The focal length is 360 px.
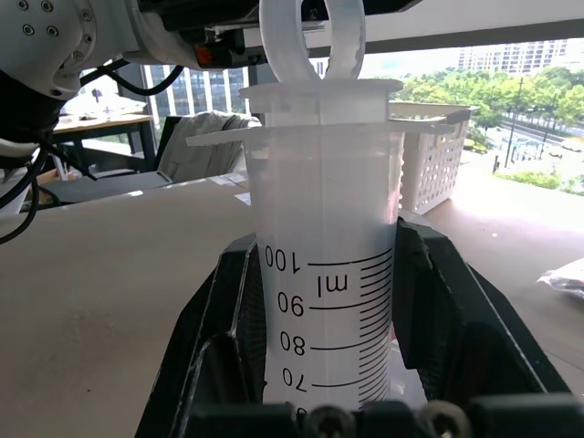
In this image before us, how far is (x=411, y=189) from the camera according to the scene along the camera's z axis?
454mm

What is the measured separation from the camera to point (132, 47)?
0.708 ft

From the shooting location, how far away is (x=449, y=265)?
0.07 m

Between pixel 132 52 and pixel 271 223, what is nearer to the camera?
pixel 271 223

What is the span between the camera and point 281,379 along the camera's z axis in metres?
0.09

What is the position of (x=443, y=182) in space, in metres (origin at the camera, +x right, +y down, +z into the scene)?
(0.225, -0.053, 0.518)

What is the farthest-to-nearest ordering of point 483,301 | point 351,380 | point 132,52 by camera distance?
point 132,52, point 351,380, point 483,301

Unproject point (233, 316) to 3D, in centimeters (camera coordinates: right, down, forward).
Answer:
(-1.0, 1.7, 6.5)

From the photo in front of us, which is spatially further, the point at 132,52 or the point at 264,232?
the point at 132,52

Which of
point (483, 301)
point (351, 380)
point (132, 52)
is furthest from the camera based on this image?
point (132, 52)

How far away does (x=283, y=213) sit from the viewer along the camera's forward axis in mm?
78

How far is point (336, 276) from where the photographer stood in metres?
0.08

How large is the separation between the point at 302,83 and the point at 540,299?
336mm

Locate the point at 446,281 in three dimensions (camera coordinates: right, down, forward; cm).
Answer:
(2.9, 1.1, 6.6)

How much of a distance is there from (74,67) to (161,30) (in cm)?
6.6

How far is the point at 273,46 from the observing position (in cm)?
7.6

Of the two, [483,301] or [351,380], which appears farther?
[351,380]

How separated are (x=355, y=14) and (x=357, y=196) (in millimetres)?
38

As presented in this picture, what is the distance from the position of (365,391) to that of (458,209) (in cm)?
47.6

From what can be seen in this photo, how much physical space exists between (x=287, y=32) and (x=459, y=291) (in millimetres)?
61

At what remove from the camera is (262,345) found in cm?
8.5

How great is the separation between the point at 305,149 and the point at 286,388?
60 millimetres

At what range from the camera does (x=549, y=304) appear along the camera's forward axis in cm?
30.2
